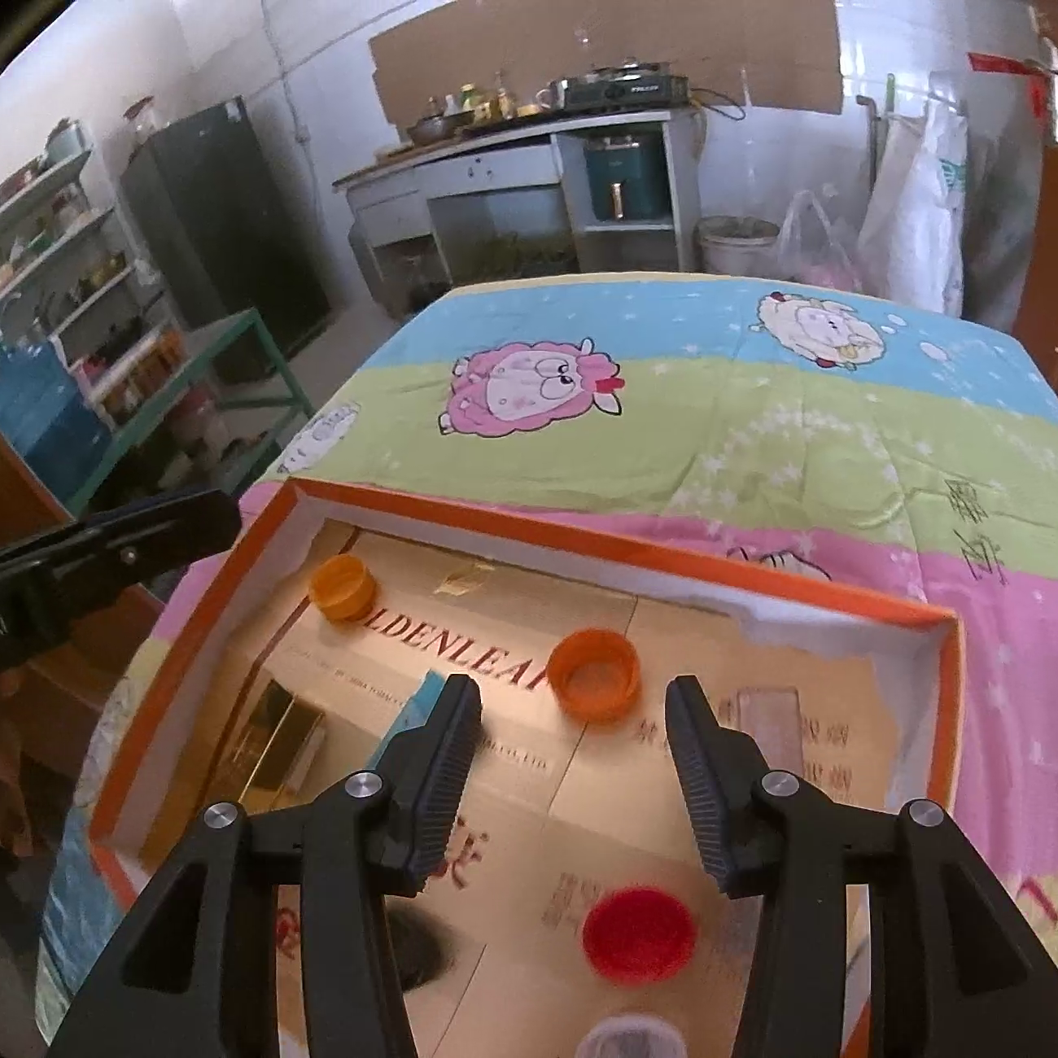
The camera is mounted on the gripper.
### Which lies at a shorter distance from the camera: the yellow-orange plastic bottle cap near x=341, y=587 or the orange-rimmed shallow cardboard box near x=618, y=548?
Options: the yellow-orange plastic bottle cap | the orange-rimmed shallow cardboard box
the orange-rimmed shallow cardboard box

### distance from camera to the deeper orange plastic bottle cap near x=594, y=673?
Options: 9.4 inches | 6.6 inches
6.6 inches

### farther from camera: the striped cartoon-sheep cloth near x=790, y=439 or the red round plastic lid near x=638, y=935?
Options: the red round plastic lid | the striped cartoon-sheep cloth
the striped cartoon-sheep cloth

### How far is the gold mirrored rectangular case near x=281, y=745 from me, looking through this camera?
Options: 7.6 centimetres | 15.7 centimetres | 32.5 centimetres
15.7 centimetres

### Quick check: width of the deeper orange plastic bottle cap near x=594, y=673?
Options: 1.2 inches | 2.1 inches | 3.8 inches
1.2 inches

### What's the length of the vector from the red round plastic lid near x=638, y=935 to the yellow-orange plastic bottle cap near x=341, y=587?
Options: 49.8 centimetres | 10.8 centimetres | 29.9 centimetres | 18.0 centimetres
18.0 centimetres

